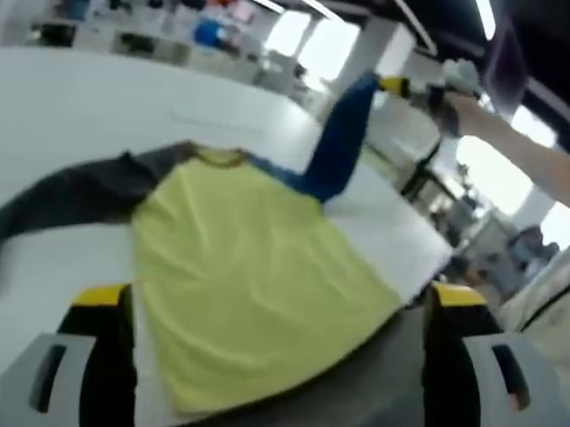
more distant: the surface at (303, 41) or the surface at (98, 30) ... the surface at (303, 41)
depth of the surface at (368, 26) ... 3.59 m
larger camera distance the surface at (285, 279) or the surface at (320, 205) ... the surface at (320, 205)
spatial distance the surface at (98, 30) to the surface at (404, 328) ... 2.61 m
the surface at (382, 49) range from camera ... 3.46 m
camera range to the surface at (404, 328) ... 0.34 m
